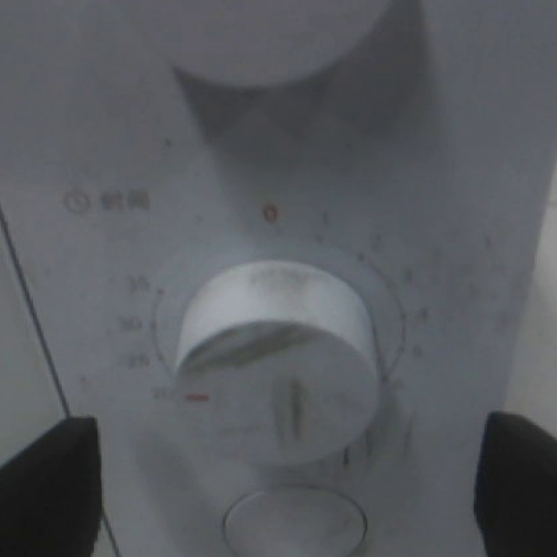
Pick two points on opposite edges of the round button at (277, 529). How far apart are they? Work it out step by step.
Real size ≈ 3.5 cm
Endpoints: (225, 529), (366, 529)
Size in pixels = 366 − 225 = 141 px
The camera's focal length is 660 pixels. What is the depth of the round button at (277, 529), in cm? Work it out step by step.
Distance = focal length × real size ÷ size in pixels = 660 × 3.5 ÷ 141 = 16.4 cm
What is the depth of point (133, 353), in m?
0.131
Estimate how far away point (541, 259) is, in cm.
35.0
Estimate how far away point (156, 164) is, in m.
0.108
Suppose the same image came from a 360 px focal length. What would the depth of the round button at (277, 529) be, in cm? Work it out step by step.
Distance = focal length × real size ÷ size in pixels = 360 × 3.5 ÷ 141 = 8.9 cm
